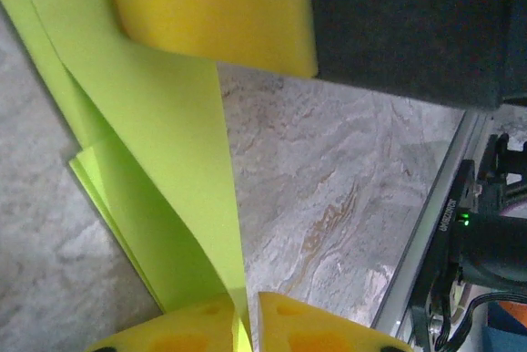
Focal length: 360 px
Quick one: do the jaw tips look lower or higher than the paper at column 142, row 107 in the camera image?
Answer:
lower
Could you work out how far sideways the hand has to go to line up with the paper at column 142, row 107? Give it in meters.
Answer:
0.022 meters left
